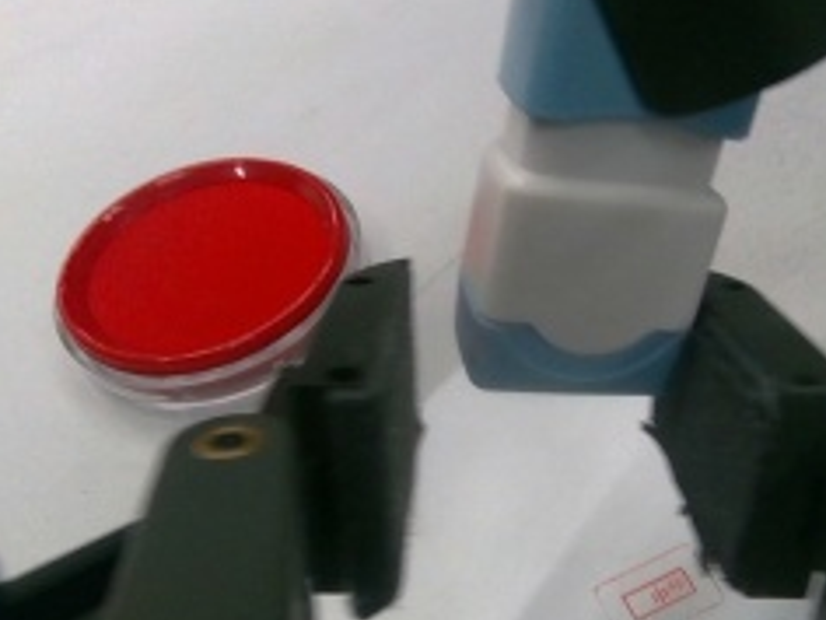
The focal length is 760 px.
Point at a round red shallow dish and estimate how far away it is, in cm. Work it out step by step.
Location: (204, 267)
Opposite edges: (60, 316), (350, 224)
Apparent span = √((350 − 60)² + (316 − 224)²) = 304 px
True span ≈ 7.5 cm
Distance from the camera = focal length × true span ÷ apparent span = 760 × 7.5 ÷ 304 = 18.8 cm
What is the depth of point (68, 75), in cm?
28.4
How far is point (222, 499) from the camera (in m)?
0.066
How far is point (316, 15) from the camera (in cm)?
29.3
